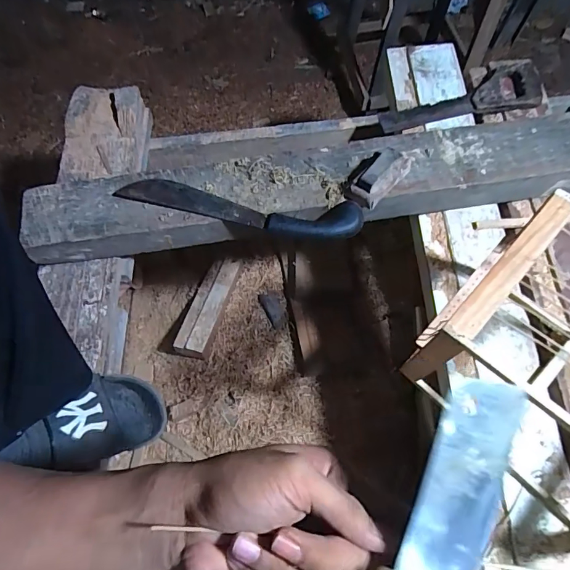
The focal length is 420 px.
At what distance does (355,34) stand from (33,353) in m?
1.872

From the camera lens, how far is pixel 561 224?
45.4 cm

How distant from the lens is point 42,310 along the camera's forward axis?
376 mm

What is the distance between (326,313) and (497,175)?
527 millimetres

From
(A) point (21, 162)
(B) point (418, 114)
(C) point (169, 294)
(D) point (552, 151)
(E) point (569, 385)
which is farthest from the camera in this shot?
(A) point (21, 162)

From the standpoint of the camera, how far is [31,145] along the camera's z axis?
4.913 ft

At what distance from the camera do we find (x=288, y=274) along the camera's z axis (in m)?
1.124

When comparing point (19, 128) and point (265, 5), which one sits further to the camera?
point (265, 5)

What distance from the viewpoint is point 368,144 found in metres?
0.692

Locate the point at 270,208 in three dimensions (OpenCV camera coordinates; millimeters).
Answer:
(-24, -116, 634)

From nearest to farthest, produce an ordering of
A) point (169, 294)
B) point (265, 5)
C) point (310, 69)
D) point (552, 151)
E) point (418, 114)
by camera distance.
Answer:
point (552, 151), point (418, 114), point (169, 294), point (310, 69), point (265, 5)

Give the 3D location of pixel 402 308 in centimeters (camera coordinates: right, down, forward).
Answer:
(30.2, 6.2, 110.5)

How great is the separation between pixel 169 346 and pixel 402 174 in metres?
0.785

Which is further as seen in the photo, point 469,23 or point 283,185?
point 469,23

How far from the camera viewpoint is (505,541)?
53.3 cm

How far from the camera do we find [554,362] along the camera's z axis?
0.607 metres

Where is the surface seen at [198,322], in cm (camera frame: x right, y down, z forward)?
(-22.7, 9.7, 106.4)

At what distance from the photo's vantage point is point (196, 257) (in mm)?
1217

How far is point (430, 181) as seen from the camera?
0.661 metres

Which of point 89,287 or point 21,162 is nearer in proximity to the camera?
point 89,287

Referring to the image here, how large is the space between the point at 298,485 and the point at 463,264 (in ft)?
1.869

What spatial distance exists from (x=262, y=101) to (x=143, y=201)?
46.62 inches

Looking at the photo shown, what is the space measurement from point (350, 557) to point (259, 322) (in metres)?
0.894
